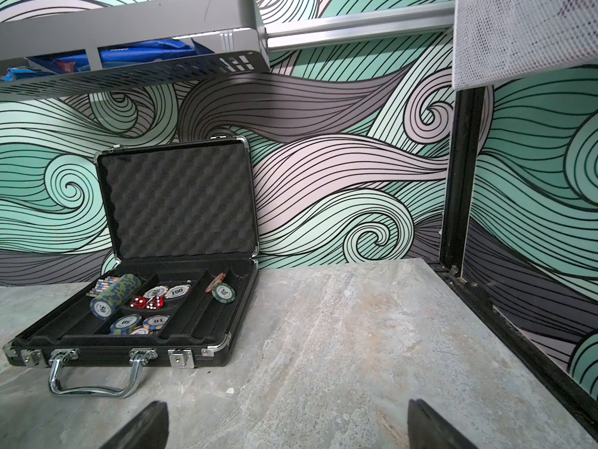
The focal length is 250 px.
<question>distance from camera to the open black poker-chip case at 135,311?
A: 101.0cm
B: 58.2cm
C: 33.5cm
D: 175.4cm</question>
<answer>C</answer>
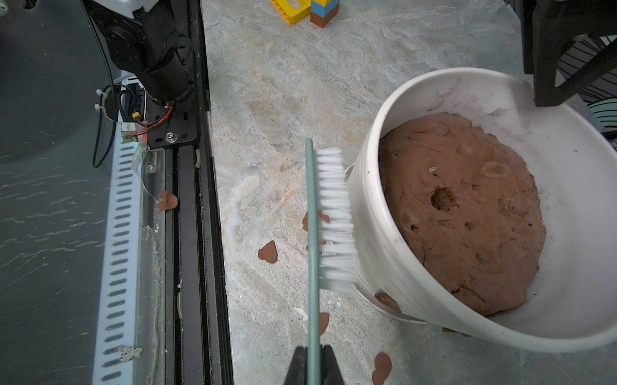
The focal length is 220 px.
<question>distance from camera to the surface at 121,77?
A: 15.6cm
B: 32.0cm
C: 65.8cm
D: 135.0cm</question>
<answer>B</answer>
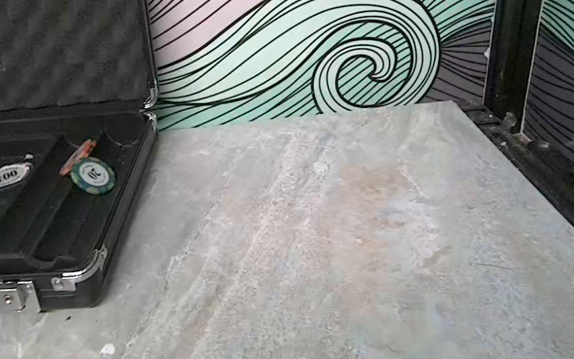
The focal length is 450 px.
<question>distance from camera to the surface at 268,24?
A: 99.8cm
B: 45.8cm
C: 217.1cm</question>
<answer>B</answer>
